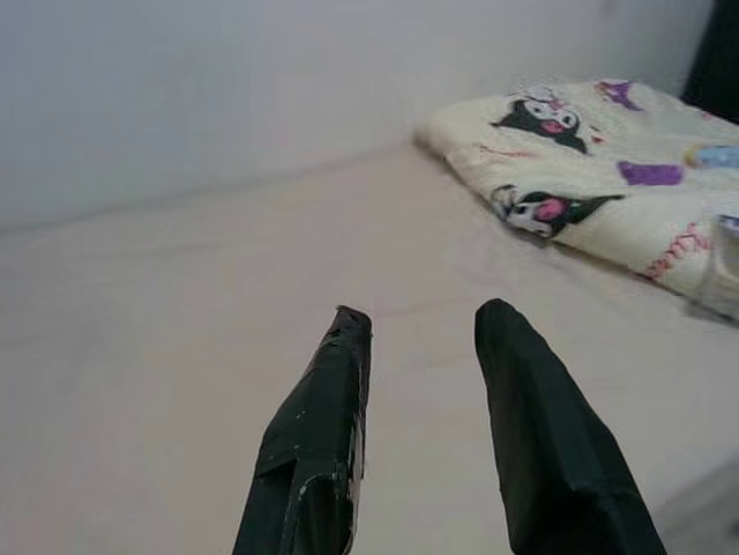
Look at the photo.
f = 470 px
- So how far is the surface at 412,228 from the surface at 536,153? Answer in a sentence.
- As the crow flies, the surface at 412,228 to the surface at 536,153 is 31.9 centimeters.
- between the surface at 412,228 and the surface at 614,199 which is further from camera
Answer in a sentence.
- Of the surface at 412,228 and the surface at 614,199, the one sitting further away is the surface at 412,228.
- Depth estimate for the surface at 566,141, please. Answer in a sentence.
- The surface at 566,141 is at a depth of 101.2 centimeters.
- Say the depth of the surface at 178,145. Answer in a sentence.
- The depth at the surface at 178,145 is 92.1 centimeters.
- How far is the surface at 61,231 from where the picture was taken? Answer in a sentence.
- The estimated depth of the surface at 61,231 from the camera is 90.0 centimeters.
